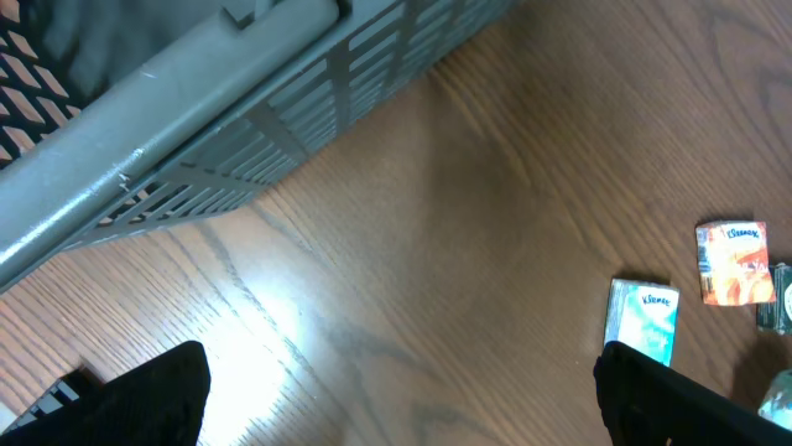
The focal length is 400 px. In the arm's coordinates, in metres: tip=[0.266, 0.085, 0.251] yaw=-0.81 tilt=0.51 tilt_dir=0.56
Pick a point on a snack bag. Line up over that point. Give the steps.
Snack bag: pixel (733, 240)
Spot straight below the gripper: (364, 275)
Offset right in the image ≈ 0.326 m
Offset up in the image ≈ 0.033 m
Image right, in the arm's axes = (cos(yaw), sin(yaw)) = (cos(-0.81), sin(-0.81)) = (0.689, -0.724)
Image up, in the arm's axes = (-sin(yaw), cos(yaw)) = (0.724, 0.689)
Move = offset right × image right + offset up × image up = 0.326 × (0.689, -0.724) + 0.033 × (0.724, 0.689) = (0.249, -0.213) m
New position = tip + move = (0.266, 0.085) + (0.249, -0.213) = (0.515, -0.128) m
Distance to move = √(0.249² + (-0.213)²) = 0.328 m
Lined up before moving (within 0.02 m)? 0.328 ≥ 0.02, so no
